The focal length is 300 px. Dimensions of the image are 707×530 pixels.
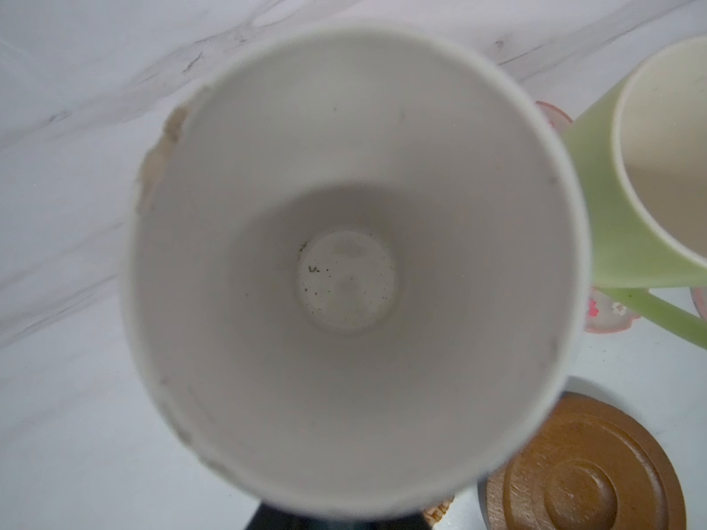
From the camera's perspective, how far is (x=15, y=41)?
8.98 inches

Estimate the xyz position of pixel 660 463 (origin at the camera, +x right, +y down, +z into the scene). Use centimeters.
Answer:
(17.6, 10.7, 18.4)

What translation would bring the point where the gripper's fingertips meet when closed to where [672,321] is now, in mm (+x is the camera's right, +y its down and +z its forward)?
(162, -23, 61)

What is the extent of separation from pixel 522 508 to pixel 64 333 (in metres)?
0.316

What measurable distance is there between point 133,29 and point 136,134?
0.286 feet

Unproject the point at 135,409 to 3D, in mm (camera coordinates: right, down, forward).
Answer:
(-148, 91, 196)

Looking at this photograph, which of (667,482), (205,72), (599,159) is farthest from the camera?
(205,72)

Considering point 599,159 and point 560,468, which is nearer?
point 599,159

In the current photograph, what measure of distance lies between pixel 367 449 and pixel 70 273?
0.256 meters

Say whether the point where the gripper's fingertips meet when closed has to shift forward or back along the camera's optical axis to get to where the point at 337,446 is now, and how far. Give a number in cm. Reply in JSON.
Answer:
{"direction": "back", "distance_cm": 3.2}

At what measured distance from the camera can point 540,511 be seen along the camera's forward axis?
0.183 meters

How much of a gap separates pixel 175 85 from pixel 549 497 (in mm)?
366

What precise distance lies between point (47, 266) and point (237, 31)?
0.725 feet

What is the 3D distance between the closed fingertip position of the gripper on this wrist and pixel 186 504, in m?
0.168

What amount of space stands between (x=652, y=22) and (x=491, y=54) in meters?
0.120

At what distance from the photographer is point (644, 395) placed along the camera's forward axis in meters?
0.199

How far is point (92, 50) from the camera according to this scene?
0.745 feet

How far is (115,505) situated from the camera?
0.189 m

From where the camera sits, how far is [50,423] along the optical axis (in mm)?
195

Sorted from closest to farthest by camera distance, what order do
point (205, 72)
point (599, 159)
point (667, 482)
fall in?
point (599, 159) < point (667, 482) < point (205, 72)

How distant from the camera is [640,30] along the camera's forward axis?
22.9cm

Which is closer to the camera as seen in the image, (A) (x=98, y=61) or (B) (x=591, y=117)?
(B) (x=591, y=117)

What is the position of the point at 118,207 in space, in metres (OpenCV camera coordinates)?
(-0.176, -0.040, 0.212)

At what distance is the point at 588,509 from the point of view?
185 millimetres

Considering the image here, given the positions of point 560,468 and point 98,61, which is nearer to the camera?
point 560,468

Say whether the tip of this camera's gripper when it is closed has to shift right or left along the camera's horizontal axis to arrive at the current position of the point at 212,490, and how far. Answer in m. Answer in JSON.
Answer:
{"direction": "left", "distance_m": 0.085}

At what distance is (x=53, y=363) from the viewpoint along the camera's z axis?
19.9 centimetres
